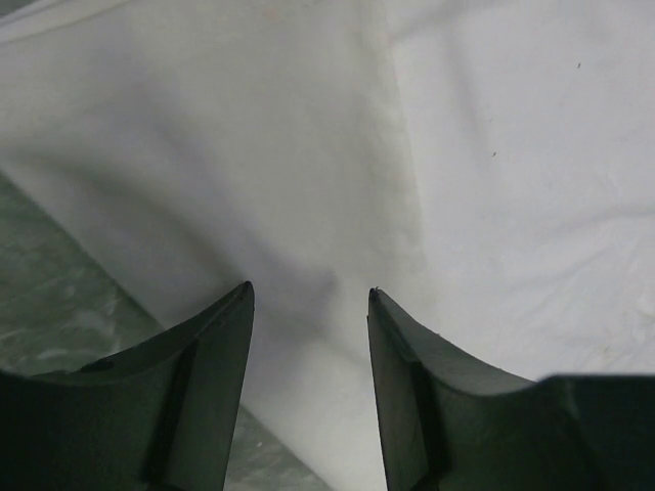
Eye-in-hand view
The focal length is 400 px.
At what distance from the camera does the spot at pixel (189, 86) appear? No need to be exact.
0.12 metres

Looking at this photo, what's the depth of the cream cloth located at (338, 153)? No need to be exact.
0.15 metres

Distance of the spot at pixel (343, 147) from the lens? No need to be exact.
0.15 metres

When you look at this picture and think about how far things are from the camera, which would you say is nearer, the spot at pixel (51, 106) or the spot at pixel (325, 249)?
the spot at pixel (51, 106)

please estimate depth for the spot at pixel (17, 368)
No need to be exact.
0.13 metres

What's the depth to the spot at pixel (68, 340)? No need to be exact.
0.13 metres

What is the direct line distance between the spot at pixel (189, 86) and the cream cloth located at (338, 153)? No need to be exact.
0.06 metres

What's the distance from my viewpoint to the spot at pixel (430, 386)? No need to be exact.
0.06 metres

